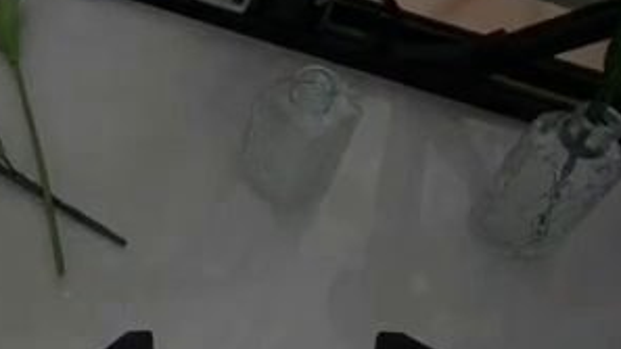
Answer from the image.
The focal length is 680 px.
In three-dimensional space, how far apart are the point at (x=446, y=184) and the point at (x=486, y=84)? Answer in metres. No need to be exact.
0.11
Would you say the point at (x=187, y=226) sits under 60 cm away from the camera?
yes
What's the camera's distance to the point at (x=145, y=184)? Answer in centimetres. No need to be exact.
46
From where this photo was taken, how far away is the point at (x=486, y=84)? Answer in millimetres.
597
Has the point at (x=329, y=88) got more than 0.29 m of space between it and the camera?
yes
